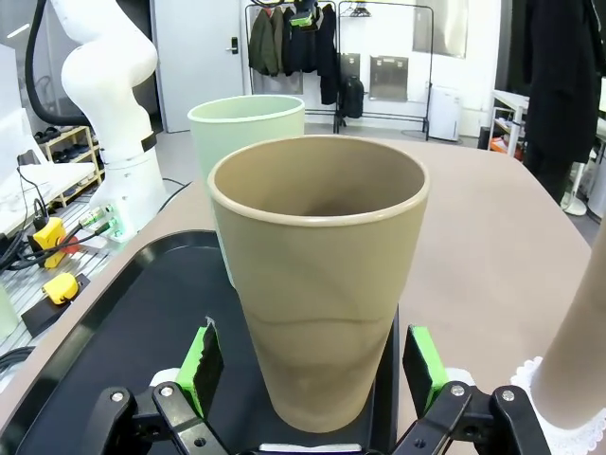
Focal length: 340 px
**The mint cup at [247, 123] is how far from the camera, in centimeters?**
20.1 centimeters.

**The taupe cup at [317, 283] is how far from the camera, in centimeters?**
10.8 centimeters.

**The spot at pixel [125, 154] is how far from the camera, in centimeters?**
55.4 centimeters.

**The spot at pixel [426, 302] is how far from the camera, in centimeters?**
28.9 centimeters.

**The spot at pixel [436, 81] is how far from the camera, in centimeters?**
332.8 centimeters.

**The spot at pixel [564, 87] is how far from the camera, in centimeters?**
124.4 centimeters.

